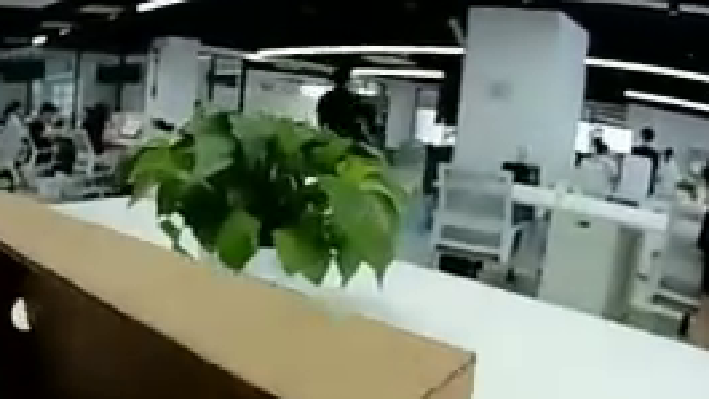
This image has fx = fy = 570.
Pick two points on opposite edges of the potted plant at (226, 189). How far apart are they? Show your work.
True size ≈ 36.1 cm
Edges: (123, 175), (399, 214)
Apparent size = √((399 − 123)² + (214 − 175)²) = 279 px
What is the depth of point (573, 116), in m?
5.182
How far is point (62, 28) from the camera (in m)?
5.433
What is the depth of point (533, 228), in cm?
333.5
